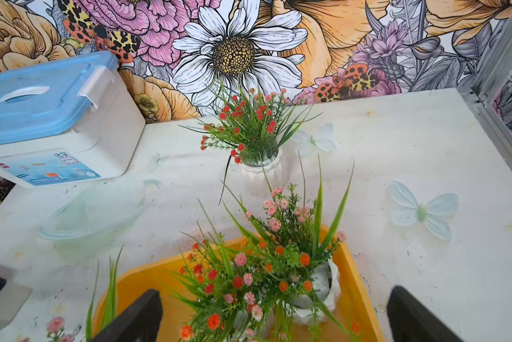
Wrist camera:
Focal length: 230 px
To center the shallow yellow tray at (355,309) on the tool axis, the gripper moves 3.9 inches to the right and 7.3 inches down.
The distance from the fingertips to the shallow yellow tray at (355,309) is 9.5 inches.
